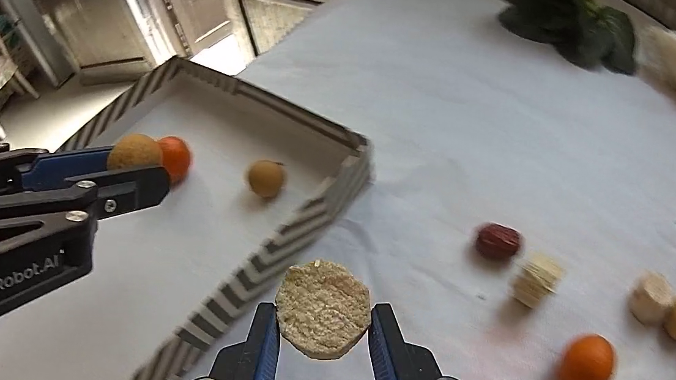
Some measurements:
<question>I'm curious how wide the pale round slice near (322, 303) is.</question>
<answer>30 millimeters</answer>
